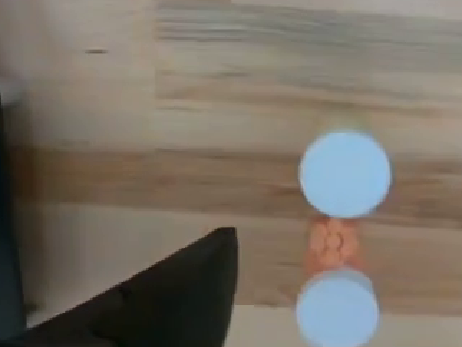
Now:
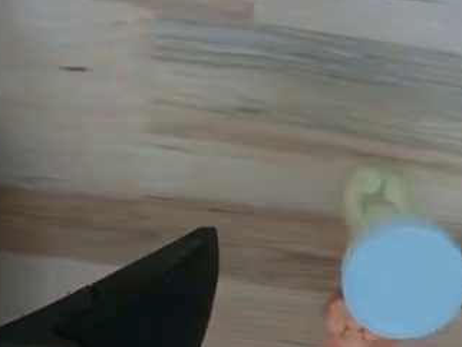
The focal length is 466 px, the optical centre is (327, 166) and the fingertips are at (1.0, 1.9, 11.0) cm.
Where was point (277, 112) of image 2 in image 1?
[258, 74]
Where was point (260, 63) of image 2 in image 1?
[241, 36]
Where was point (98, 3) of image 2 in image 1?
out of view
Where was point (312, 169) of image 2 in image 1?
[289, 118]
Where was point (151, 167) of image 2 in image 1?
[161, 125]
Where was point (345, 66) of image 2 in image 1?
[309, 33]
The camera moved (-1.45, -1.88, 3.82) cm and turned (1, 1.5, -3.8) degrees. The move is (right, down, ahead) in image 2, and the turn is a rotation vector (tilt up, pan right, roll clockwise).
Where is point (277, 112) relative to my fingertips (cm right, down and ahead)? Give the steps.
Match in image 1: (258, 74)
Lens distortion: small
With the camera's turn undone = (258, 74) rotated by (-1, -1.5, 3.8) degrees = (252, 77)
Shift in y = 77 - 112 = -35 px
Pixels from centre = 77 - 166 = -89 px
Depth = (focal length * move down - pixels from centre * move ahead) / shift = (466 * (-1.88) - (-89) * 3.82) / (-35) = (-876.08 - (-339.98)) / (-35) = -536.1 / (-35) = 15.3 cm
Right of the camera = (x - centre x) * depth / focal length = (277 - 327) * 15.3 / 466 = -1.6 cm
Down from the camera = (y - centre y) * depth / focal length = (112 - 166) * 15.3 / 466 = -1.8 cm
Offset = (right, down, depth) - fingertips = (-1.6, -1.8, 15.3) - (1.0, 1.9, 11.0) = (-2.6, -3.7, 4.3) cm
Between the fingers? no
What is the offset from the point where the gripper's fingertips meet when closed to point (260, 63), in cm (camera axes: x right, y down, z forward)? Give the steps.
Match in image 1: (241, 36)
Lens distortion: small
With the camera's turn undone = (241, 36) rotated by (-1, -1.5, 3.8) degrees = (237, 38)
Shift in y = 38 - 63 = -25 px
Pixels from centre = 38 - 166 = -128 px
Depth = (focal length * move down - pixels from centre * move ahead) / shift = (466 * (-1.88) - (-128) * 3.82) / (-25) = (-876.08 - (-488.96)) / (-25) = -387.12 / (-25) = 15.5 cm
Right of the camera = (x - centre x) * depth / focal length = (260 - 327) * 15.5 / 466 = -2.2 cm
Down from the camera = (y - centre y) * depth / focal length = (63 - 166) * 15.5 / 466 = -3.4 cm
Offset = (right, down, depth) - fingertips = (-2.2, -3.4, 15.5) - (1.0, 1.9, 11.0) = (-3.2, -5.3, 4.5) cm
Between the fingers? no
